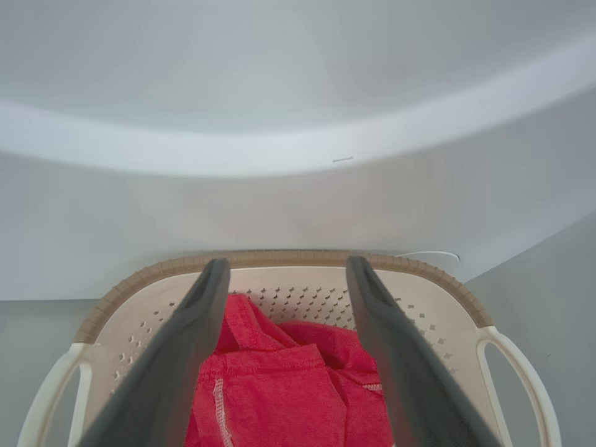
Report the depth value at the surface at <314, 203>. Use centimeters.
18.4 centimeters
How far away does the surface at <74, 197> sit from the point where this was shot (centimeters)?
16.1 centimeters
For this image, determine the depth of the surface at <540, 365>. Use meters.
0.405 meters
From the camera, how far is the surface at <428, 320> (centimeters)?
24.6 centimeters
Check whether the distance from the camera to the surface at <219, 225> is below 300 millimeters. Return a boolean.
true
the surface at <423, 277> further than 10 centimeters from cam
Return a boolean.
true
